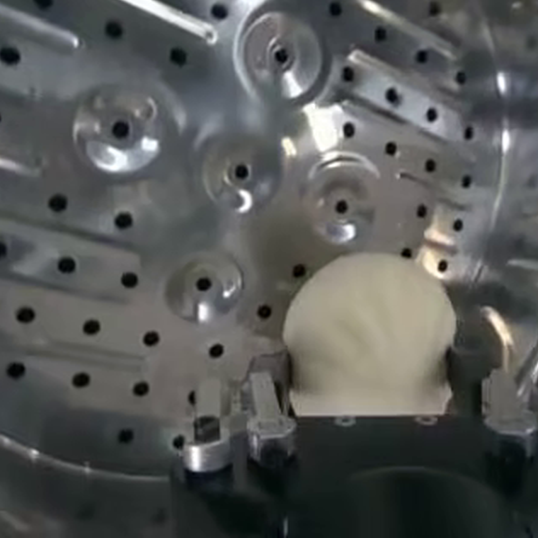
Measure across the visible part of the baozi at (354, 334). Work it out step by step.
Physical span ≈ 7.2 cm
Edges: (283, 334), (453, 334)
Span in the image = 453 − 283 = 170 px
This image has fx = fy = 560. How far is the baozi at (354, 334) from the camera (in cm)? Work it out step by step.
Distance from the camera = focal length × physical span / span in the image = 560 × 7.2 / 170 = 23.7 cm
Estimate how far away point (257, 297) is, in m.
0.258
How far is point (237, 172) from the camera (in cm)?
24.0
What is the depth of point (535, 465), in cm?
14.7
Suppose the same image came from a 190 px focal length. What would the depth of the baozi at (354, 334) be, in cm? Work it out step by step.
Distance from the camera = focal length × physical span / span in the image = 190 × 7.2 / 170 = 8.0 cm
